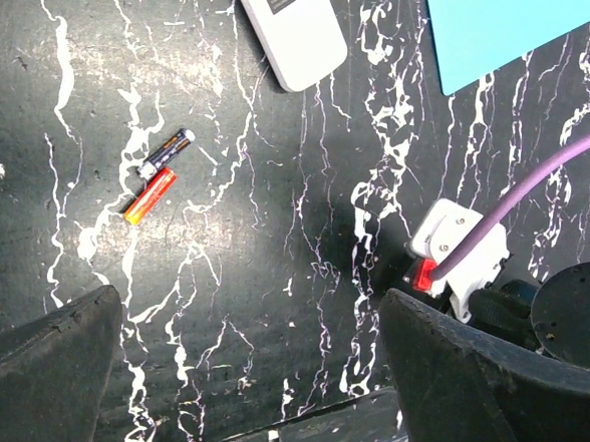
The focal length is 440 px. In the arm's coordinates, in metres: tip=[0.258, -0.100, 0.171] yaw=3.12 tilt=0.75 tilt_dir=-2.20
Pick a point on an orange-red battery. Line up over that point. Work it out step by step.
Orange-red battery: at (150, 195)
Where the gripper would land: (142, 214)
Gap right in the picture ≈ 0.006 m
Gap up in the picture ≈ 0.011 m
Picture right, in the arm's axes = (cos(yaw), sin(yaw)) = (cos(3.12), sin(3.12)) = (-1.000, 0.022)
Picture up, in the arm's axes = (-sin(yaw), cos(yaw)) = (-0.022, -1.000)
Move = gap right × picture right + gap up × picture up = 0.006 × (-1.000, 0.022) + 0.011 × (-0.022, -1.000) = (-0.006, -0.011) m
New position = tip + move = (0.258, -0.100) + (-0.006, -0.011) = (0.252, -0.111) m
Distance to move = √((-0.006)² + (-0.011)²) = 0.013 m
Lined up before the move (within 0.02 m)? 0.013 < 0.02, so yes
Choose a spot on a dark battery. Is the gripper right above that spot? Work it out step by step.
Dark battery: at (170, 152)
Where the gripper would land: (142, 214)
Gap right in the picture ≈ 0.021 m
Gap up in the picture ≈ 0.037 m
Picture right, in the arm's axes = (cos(yaw), sin(yaw)) = (cos(3.12), sin(3.12)) = (-1.000, 0.022)
Picture up, in the arm's axes = (-sin(yaw), cos(yaw)) = (-0.022, -1.000)
Move = gap right × picture right + gap up × picture up = 0.021 × (-1.000, 0.022) + 0.037 × (-0.022, -1.000) = (-0.022, -0.037) m
New position = tip + move = (0.258, -0.100) + (-0.022, -0.037) = (0.236, -0.137) m
Distance to move = √((-0.022)² + (-0.037)²) = 0.043 m
Lined up (within 0.02 m)? 0.043 ≥ 0.02, so no
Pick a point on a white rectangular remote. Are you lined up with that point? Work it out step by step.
White rectangular remote: at (295, 40)
Where the gripper would land: (142, 214)
Gap right in the picture ≈ 0.105 m
Gap up in the picture ≈ 0.107 m
Picture right, in the arm's axes = (cos(yaw), sin(yaw)) = (cos(3.12), sin(3.12)) = (-1.000, 0.022)
Picture up, in the arm's axes = (-sin(yaw), cos(yaw)) = (-0.022, -1.000)
Move = gap right × picture right + gap up × picture up = 0.105 × (-1.000, 0.022) + 0.107 × (-0.022, -1.000) = (-0.107, -0.105) m
New position = tip + move = (0.258, -0.100) + (-0.107, -0.105) = (0.151, -0.205) m
Distance to move = √((-0.107)² + (-0.105)²) = 0.150 m
Lined up (within 0.02 m)? 0.150 ≥ 0.02, so no
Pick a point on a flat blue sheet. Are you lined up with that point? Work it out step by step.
Flat blue sheet: at (511, 30)
Where the gripper would land: (142, 214)
Gap right in the picture ≈ 0.340 m
Gap up in the picture ≈ 0.135 m
Picture right, in the arm's axes = (cos(yaw), sin(yaw)) = (cos(3.12), sin(3.12)) = (-1.000, 0.022)
Picture up, in the arm's axes = (-sin(yaw), cos(yaw)) = (-0.022, -1.000)
Move = gap right × picture right + gap up × picture up = 0.340 × (-1.000, 0.022) + 0.135 × (-0.022, -1.000) = (-0.343, -0.128) m
New position = tip + move = (0.258, -0.100) + (-0.343, -0.128) = (-0.085, -0.228) m
Distance to move = √((-0.343)² + (-0.128)²) = 0.366 m
Lined up (within 0.02 m)? 0.366 ≥ 0.02, so no
